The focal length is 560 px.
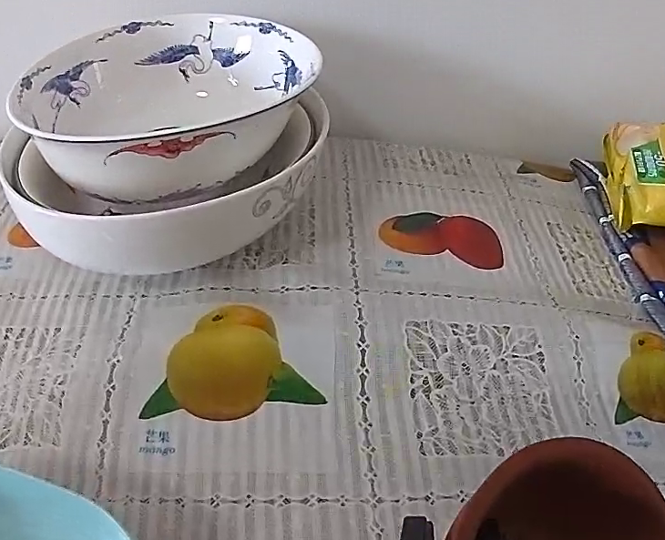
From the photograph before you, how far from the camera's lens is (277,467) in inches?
9.28

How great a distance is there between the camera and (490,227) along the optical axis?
1.253ft

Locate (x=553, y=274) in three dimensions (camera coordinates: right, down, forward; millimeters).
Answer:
(146, 0, 355)

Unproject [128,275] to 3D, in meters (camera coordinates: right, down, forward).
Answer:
(-0.109, -0.001, 0.288)

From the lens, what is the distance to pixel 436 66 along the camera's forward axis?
422 mm

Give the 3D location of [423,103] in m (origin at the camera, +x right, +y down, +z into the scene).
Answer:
(0.068, -0.138, 0.442)

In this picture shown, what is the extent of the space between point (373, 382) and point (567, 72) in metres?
0.324

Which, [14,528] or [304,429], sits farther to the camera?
[304,429]

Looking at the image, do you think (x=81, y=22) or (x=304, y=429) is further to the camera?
(x=81, y=22)

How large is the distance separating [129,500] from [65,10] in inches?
13.85

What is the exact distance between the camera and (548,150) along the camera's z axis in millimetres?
470

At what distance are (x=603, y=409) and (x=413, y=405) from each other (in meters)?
0.110

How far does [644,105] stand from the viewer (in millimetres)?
443

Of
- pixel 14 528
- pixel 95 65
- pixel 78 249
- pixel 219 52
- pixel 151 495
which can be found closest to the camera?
pixel 14 528

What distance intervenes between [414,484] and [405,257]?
15.1cm

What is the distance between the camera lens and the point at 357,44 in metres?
0.408

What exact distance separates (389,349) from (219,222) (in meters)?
0.107

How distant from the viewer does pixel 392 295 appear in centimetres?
31.4

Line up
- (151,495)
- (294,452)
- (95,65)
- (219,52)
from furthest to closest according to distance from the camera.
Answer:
(219,52), (95,65), (294,452), (151,495)

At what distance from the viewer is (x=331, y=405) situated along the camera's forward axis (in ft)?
0.858

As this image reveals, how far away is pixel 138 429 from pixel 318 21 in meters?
0.308

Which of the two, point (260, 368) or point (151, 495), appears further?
point (260, 368)

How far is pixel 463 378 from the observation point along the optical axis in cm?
27.8
